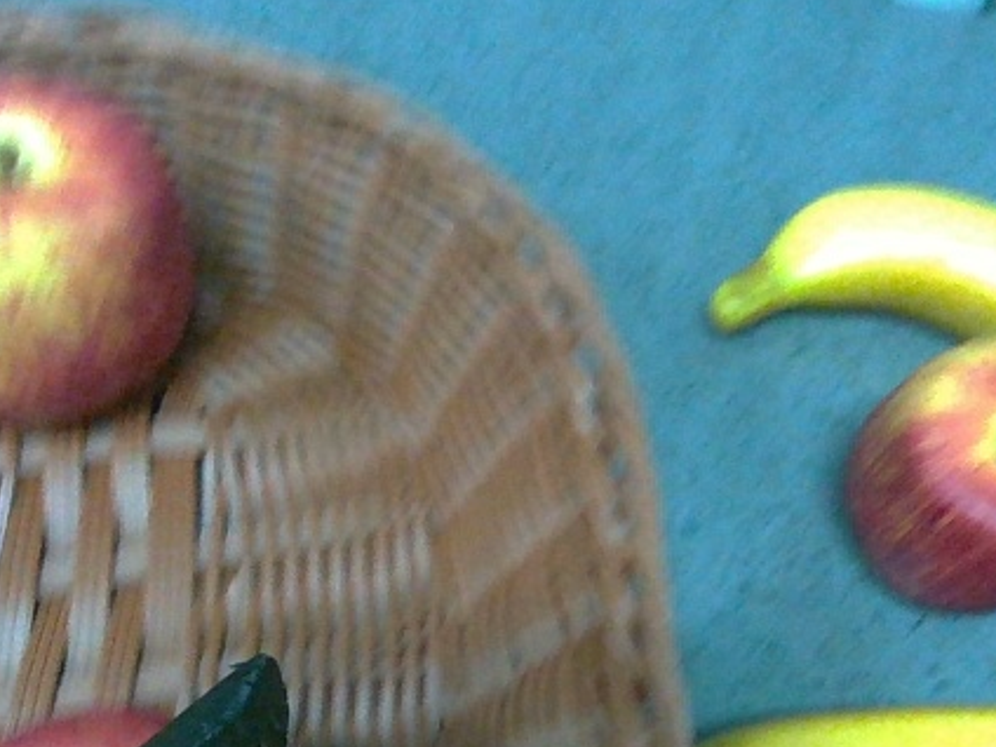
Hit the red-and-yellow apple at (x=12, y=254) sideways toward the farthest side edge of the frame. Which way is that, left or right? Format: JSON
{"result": "right"}
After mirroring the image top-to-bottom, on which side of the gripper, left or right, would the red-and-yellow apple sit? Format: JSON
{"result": "left"}
